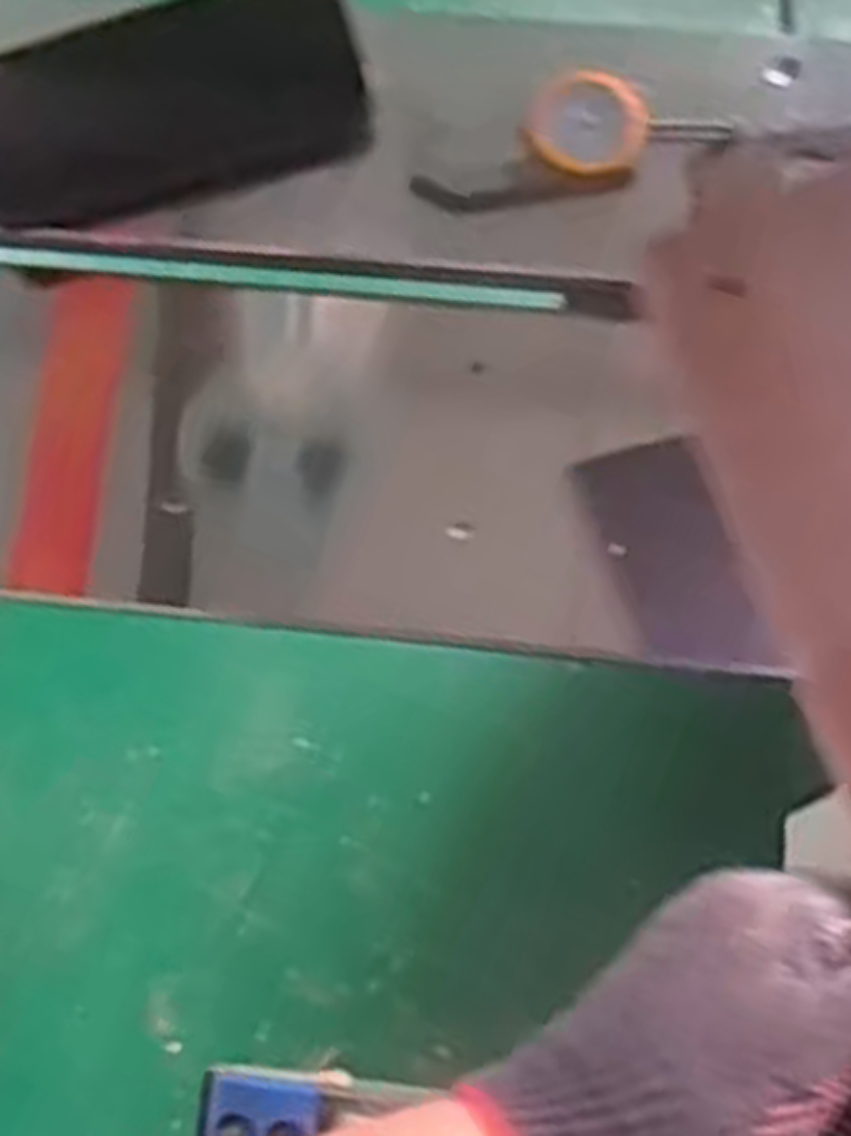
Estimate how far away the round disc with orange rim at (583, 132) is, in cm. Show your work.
Opposite edges: (524, 125), (650, 125)
Real size ≈ 4.7 cm
Size in the image = 650 − 524 = 126 px
Focal length ≈ 1540 px
Depth = focal length × real size / size in the image = 1540 × 4.7 / 126 = 57.4 cm
